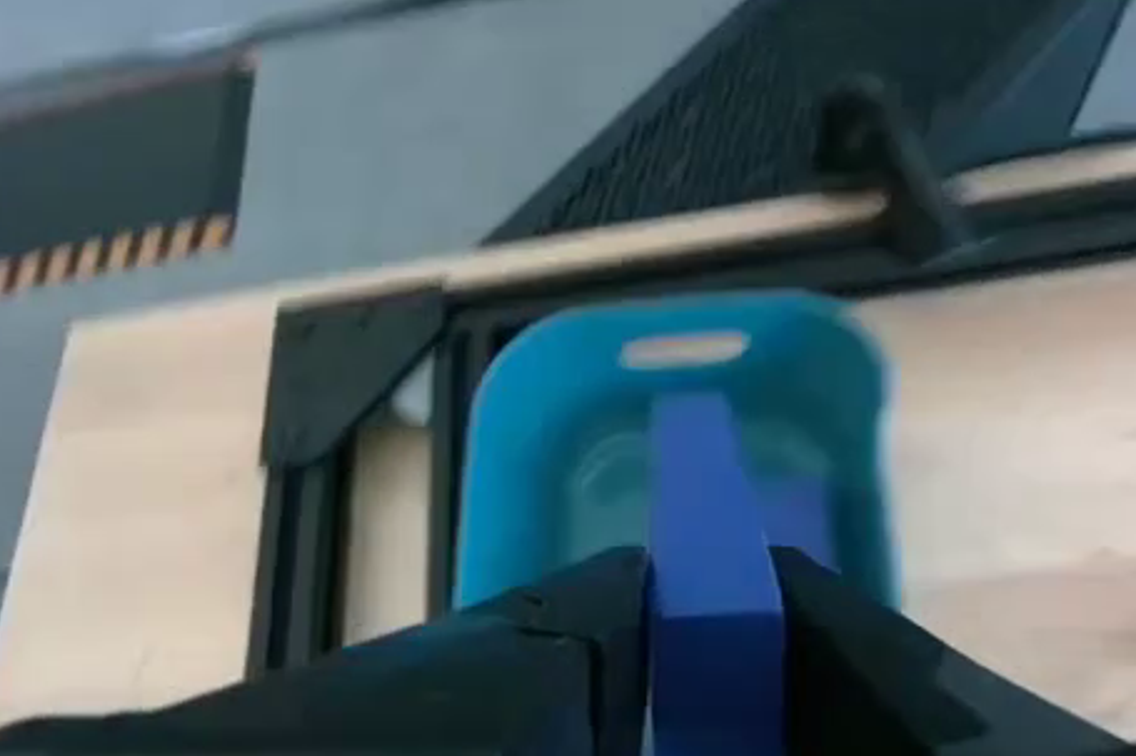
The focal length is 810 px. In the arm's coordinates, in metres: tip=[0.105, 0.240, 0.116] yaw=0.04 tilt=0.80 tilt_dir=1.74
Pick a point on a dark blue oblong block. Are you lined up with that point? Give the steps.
Dark blue oblong block: pixel (702, 575)
Spot straight below the gripper: (704, 585)
Gap right in the image ≈ 0.001 m
Gap up in the image ≈ -0.003 m
Image right, in the arm's axes = (cos(yaw), sin(yaw)) = (cos(0.04), sin(0.04)) = (0.999, 0.040)
Image up, in the arm's axes = (-sin(yaw), cos(yaw)) = (-0.040, 0.999)
Move = gap right * image right + gap up * image up = 0.001 * (0.999, 0.040) + (-0.003) * (-0.040, 0.999) = (0.001, -0.003) m
Goal = tip + move = (0.105, 0.240) + (0.001, -0.003) = (0.106, 0.237) m
Length of the move = sqrt(0.001^2 + (-0.003)^2) = 0.003 m
Lined up (within 0.02 m)? 0.003 < 0.02, so yes
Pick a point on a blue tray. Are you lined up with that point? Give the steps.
Blue tray: pixel (535, 437)
Spot straight below the gripper: (704, 585)
Gap right in the image ≈ -0.050 m
Gap up in the image ≈ 0.070 m
Image right, in the arm's axes = (cos(yaw), sin(yaw)) = (cos(0.04), sin(0.04)) = (0.999, 0.040)
Image up, in the arm's axes = (-sin(yaw), cos(yaw)) = (-0.040, 0.999)
Move = gap right * image right + gap up * image up = -0.050 * (0.999, 0.040) + 0.070 * (-0.040, 0.999) = (-0.053, 0.068) m
Goal = tip + move = (0.105, 0.240) + (-0.053, 0.068) = (0.052, 0.308) m
Length of the move = sqrt((-0.053)^2 + 0.068^2) = 0.086 m
Lined up (within 0.02 m)? 0.086 >= 0.02, so no
